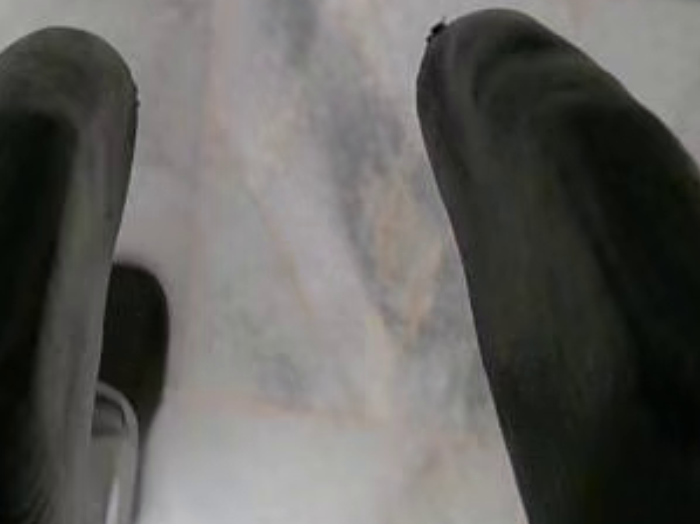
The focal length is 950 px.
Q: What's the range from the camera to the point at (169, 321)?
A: approx. 62.7 cm
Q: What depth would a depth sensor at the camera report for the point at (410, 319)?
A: approx. 64.4 cm
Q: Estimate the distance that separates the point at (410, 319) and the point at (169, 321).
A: approx. 16.1 cm
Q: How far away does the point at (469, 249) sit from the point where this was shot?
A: approx. 9.0 cm
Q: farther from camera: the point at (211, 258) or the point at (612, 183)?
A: the point at (211, 258)
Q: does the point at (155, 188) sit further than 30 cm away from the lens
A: yes
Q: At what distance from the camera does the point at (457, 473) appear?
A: approx. 65.7 cm
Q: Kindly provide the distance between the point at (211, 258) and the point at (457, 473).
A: approx. 21.9 cm
